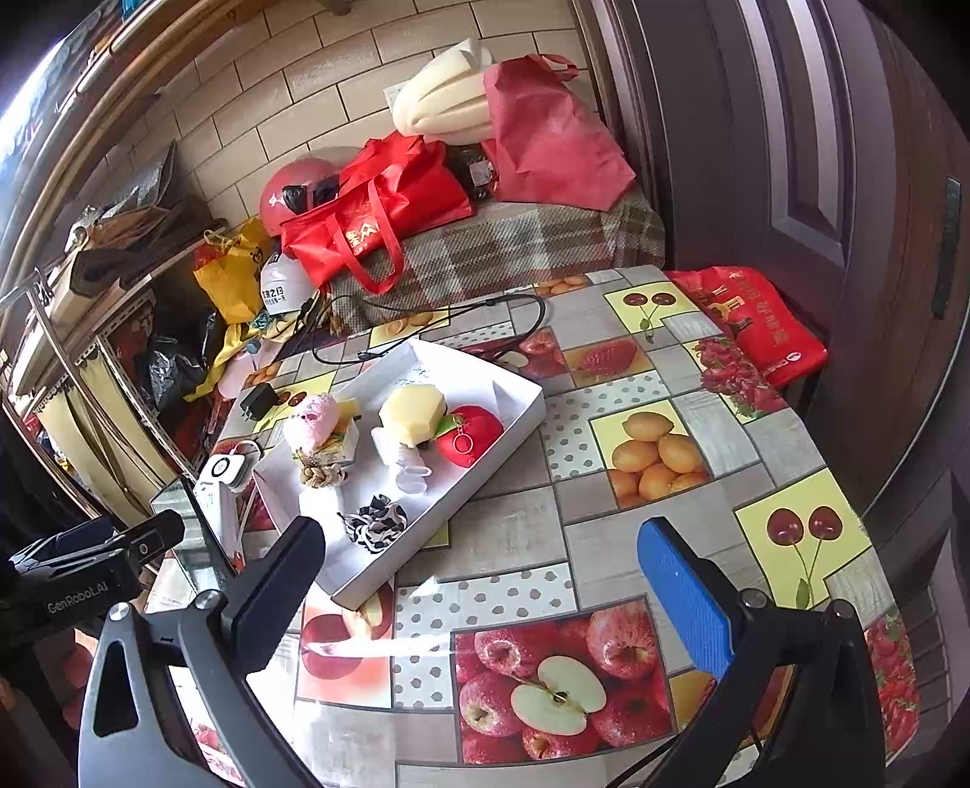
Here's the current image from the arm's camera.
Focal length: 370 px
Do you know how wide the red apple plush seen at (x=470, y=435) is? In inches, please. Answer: about 2.5 inches
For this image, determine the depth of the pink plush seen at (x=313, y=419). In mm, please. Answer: about 371 millimetres
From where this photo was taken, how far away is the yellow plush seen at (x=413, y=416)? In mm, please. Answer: about 365 millimetres
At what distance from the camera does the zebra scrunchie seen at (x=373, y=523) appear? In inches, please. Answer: about 12.7 inches
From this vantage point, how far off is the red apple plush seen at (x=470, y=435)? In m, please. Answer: about 0.360 metres
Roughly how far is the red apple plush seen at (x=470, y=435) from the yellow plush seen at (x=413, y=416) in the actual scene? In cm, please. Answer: about 6.0 centimetres
